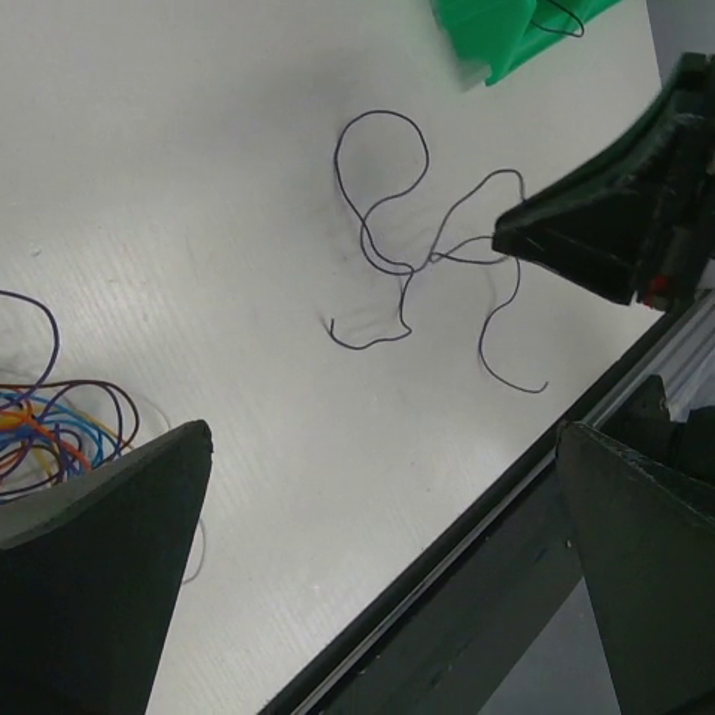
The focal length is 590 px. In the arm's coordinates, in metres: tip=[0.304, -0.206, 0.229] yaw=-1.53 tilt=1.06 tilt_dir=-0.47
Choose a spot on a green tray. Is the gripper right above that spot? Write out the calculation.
Green tray: pixel (495, 33)
Going straight down, the gripper lands at: (125, 393)
Gap right in the picture ≈ 0.239 m
Gap up in the picture ≈ 0.249 m
Picture right, in the arm's axes = (cos(yaw), sin(yaw)) = (cos(-1.53), sin(-1.53)) = (0.041, -0.999)
Picture up, in the arm's axes = (-sin(yaw), cos(yaw)) = (0.999, 0.041)
Move = gap right × picture right + gap up × picture up = 0.239 × (0.041, -0.999) + 0.249 × (0.999, 0.041) = (0.259, -0.229) m
Goal = tip + move = (0.304, -0.206) + (0.259, -0.229) = (0.563, -0.435) m
Length of the move = √(0.259² + (-0.229)²) = 0.346 m
Lined up (within 0.02 m)? 0.346 ≥ 0.02, so no
